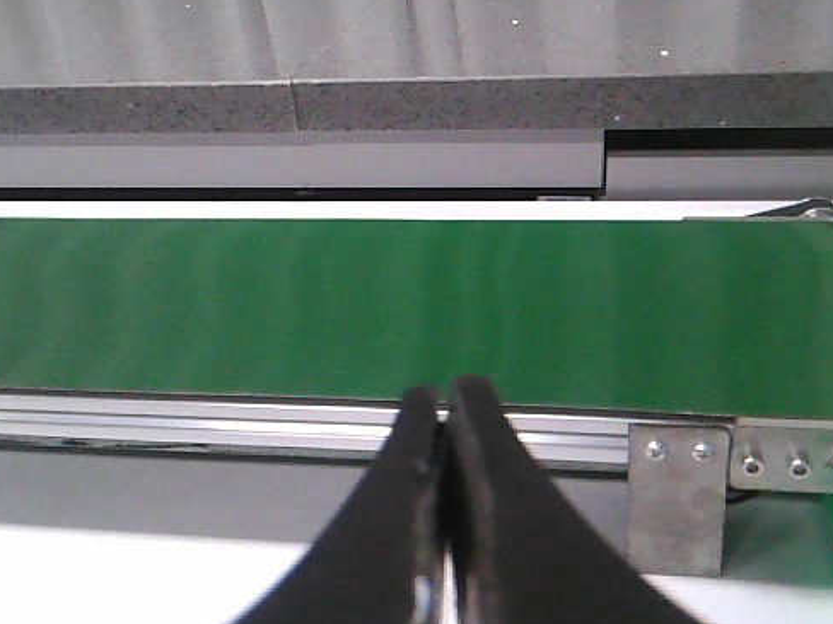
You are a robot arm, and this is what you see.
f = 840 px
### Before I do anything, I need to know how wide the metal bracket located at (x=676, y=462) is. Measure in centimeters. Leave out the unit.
3.3

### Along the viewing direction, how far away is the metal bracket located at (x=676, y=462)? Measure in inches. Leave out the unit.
11.5

